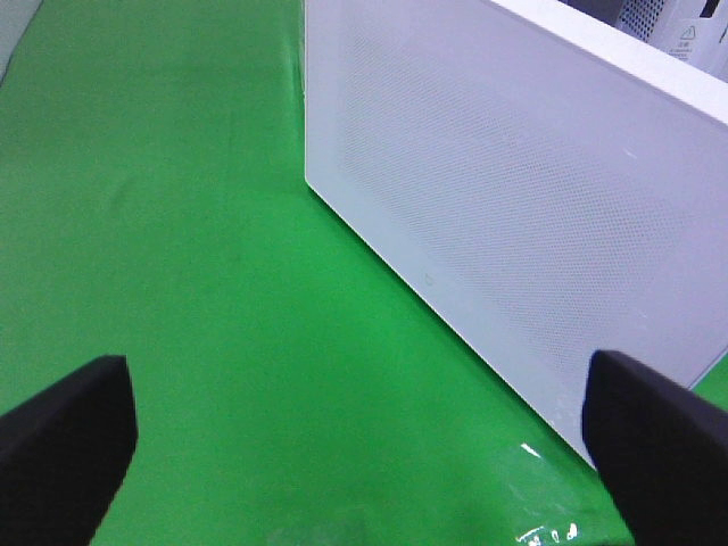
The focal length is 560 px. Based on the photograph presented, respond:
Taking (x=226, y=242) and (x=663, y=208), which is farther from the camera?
(x=226, y=242)

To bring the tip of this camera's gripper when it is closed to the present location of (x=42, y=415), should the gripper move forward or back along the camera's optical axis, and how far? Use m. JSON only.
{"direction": "back", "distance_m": 0.030}

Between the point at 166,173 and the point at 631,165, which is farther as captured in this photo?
the point at 166,173

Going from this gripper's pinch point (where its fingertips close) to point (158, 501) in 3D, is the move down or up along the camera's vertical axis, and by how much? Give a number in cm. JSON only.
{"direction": "down", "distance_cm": 12.8}

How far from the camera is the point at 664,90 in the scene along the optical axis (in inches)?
9.05

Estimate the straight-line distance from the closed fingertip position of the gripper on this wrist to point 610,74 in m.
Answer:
0.20

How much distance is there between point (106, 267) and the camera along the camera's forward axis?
0.48 m

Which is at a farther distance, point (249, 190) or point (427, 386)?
point (249, 190)

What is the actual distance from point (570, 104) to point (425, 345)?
0.764ft

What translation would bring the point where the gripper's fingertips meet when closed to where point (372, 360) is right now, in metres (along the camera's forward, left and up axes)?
(0.312, -0.008, -0.055)

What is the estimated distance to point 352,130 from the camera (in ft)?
1.47

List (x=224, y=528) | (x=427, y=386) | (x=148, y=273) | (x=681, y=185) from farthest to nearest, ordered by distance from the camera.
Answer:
1. (x=148, y=273)
2. (x=427, y=386)
3. (x=224, y=528)
4. (x=681, y=185)

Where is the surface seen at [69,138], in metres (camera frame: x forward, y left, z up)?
(0.599, 0.308, 0.116)

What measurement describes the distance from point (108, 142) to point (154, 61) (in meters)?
0.17

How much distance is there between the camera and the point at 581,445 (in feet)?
1.23

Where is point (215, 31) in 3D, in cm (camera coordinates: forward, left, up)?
(77.0, 19.9, 29.5)

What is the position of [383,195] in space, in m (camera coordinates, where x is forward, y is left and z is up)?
(0.441, -0.017, 0.042)

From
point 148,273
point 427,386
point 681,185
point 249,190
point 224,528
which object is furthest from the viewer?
point 249,190

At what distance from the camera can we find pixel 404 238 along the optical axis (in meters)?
0.45

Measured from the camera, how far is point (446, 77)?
0.33 meters

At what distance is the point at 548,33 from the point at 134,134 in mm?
479

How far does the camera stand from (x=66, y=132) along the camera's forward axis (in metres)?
0.60

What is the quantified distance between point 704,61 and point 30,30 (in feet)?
2.59

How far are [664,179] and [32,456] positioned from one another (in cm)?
25.0

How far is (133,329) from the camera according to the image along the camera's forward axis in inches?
17.37

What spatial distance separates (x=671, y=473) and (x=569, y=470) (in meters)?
0.32

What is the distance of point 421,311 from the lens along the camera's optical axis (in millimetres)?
467
